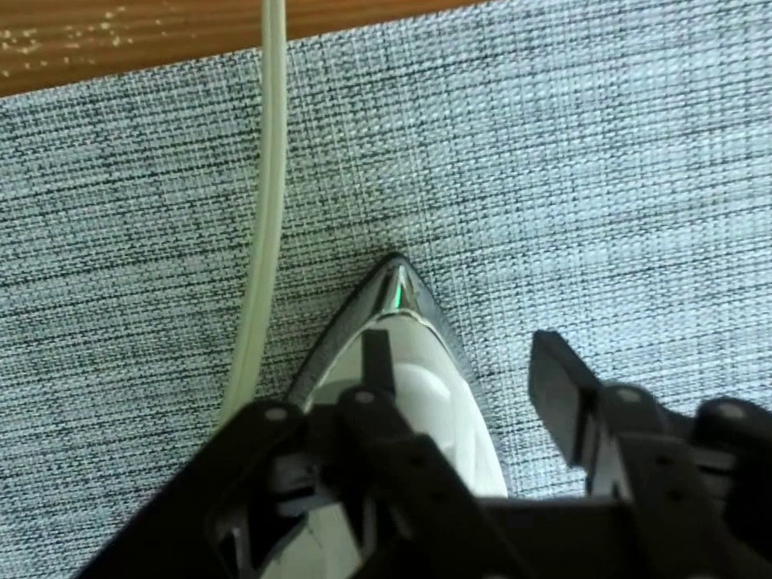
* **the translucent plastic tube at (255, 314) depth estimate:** 8.9 inches
